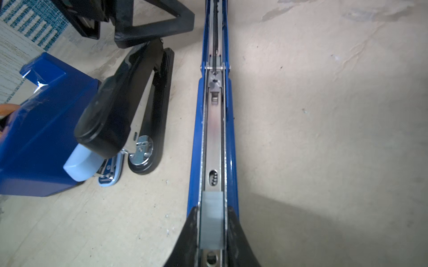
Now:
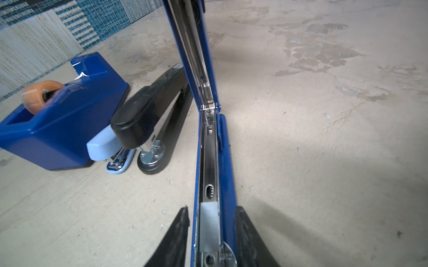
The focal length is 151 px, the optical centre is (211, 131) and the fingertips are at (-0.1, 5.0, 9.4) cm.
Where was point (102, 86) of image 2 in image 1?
[66, 92]
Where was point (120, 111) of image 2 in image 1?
[82, 119]
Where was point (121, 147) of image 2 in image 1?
[104, 158]
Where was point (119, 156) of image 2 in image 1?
[107, 167]
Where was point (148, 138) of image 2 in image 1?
[126, 140]
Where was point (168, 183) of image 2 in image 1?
[164, 184]
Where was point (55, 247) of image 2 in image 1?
out of view
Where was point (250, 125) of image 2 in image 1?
[243, 95]
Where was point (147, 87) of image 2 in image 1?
[109, 80]
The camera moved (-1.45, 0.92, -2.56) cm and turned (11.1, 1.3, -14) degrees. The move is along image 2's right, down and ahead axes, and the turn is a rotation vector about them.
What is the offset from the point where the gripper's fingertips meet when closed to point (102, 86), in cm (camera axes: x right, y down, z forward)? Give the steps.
Match in image 1: (66, 92)
Lens distortion: small
Corrected for the turn = (66, 92) rotated by (-11.1, -1.3, 14) degrees = (77, 88)
Shift in x = 77 - 102 = -25 px
Pixels from centre = 77 - 211 = -134 px
Depth = (focal length * move right - pixels from centre * move ahead) / shift = (151 * (-1.45) - (-134) * (-2.56)) / (-25) = (-218.95 - 343.04) / (-25) = -561.99 / (-25) = 22.5 cm
Right of the camera ≈ -16.3 cm
Down from the camera ≈ -6.3 cm
Offset = (right, down, depth) - fingertips = (-16.3, -6.3, 22.5) - (-0.1, 5.0, 9.4) = (-16.2, -11.3, 13.1) cm
Would closing now pinch that exact spot? no
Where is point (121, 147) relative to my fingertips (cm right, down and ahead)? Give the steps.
Match in image 1: (104, 158)
Lens distortion: small
Corrected for the turn = (104, 158) rotated by (-11.1, -1.3, 14) degrees = (87, 161)
Shift in x = 87 - 121 = -34 px
Pixels from centre = 87 - 211 = -124 px
Depth = (focal length * move right - pixels from centre * move ahead) / shift = (151 * (-1.45) - (-124) * (-2.56)) / (-34) = (-218.95 - 317.44) / (-34) = -536.39 / (-34) = 15.8 cm
Right of the camera = (x - centre x) * depth / focal length = (121 - 211) * 15.8 / 151 = -9.4 cm
Down from the camera = (y - centre y) * depth / focal length = (147 - 131) * 15.8 / 151 = 1.7 cm
Offset = (right, down, depth) - fingertips = (-9.4, 1.7, 15.8) - (-0.1, 5.0, 9.4) = (-9.3, -3.3, 6.4) cm
Would closing now pinch that exact spot? no
